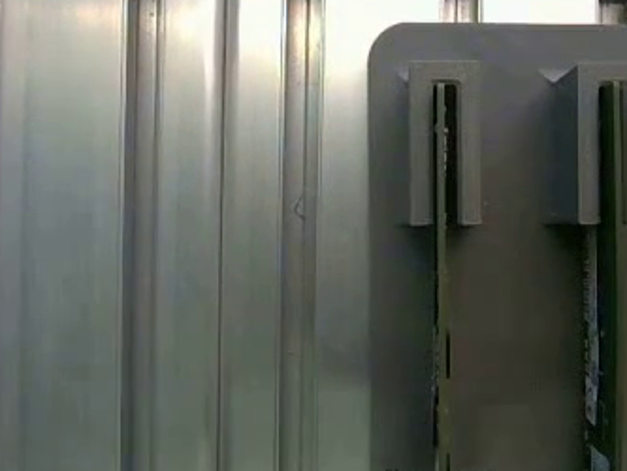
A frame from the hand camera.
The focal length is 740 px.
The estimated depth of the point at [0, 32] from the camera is 196 mm.
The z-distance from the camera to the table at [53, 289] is 194 mm.
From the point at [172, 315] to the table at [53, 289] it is 30 mm.
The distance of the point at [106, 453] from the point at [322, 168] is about 90 mm.
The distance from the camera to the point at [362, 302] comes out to 185 mm.
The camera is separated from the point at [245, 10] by 189 mm.
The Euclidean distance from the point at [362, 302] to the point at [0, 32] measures 114 mm.
